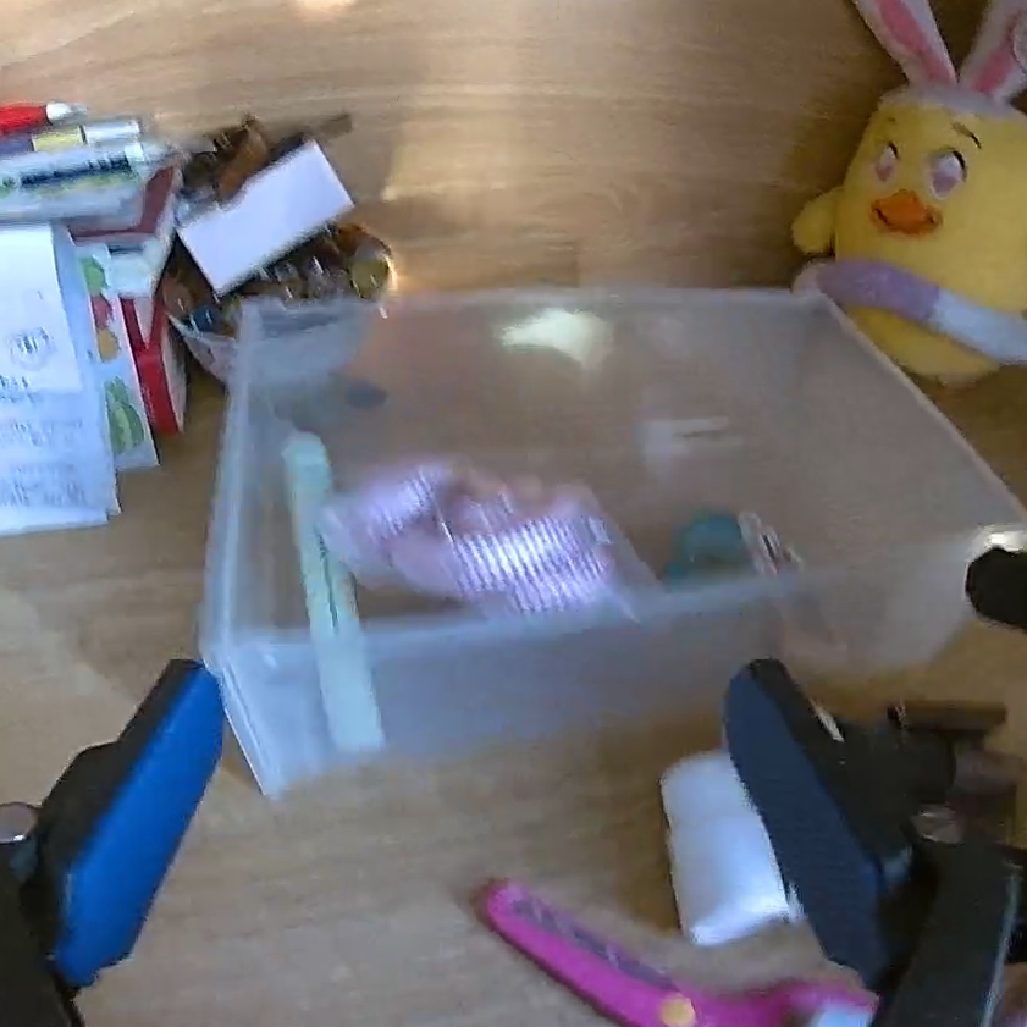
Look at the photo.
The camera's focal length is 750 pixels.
> For which would a laser rangefinder at the camera measure a longer light flight time: the yellow chick plush or the pink striped pouch?
the yellow chick plush
> In image terms, which way, right or left, should the gripper shift to go from the pink striped pouch over to the white roll?
right
> For a narrow frame that holds only half the photo, left or right, which half should go in so the yellow chick plush is included?
right
> To shove the white roll toward the middle of the image, which side of it do you press on, right or left?
right
> Someone says the yellow chick plush is nearer to the camera than the white roll. Are they right?
no
